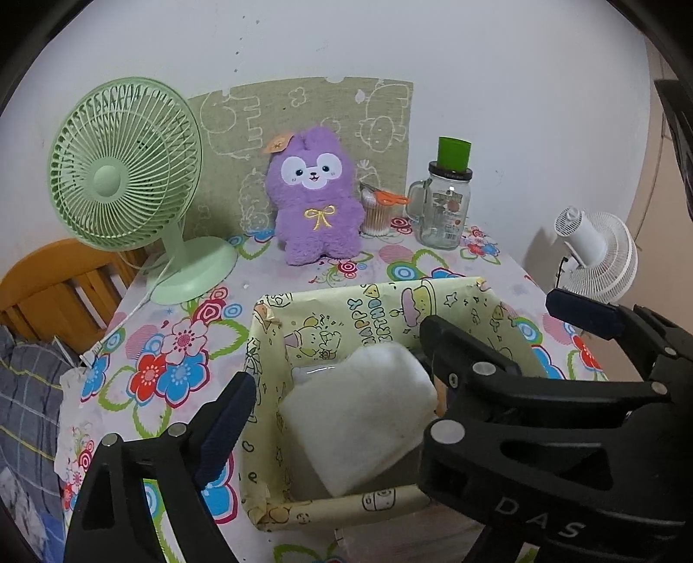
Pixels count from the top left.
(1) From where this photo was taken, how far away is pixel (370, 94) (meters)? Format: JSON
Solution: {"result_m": 0.355}
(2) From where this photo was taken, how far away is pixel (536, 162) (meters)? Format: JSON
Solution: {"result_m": 0.478}
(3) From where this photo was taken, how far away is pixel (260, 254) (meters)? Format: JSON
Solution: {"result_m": 0.424}
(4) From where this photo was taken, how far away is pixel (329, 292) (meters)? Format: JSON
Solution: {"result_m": 0.202}
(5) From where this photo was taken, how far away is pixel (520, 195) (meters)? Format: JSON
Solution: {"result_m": 0.538}
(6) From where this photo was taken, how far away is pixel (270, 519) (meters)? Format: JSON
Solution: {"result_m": 0.086}
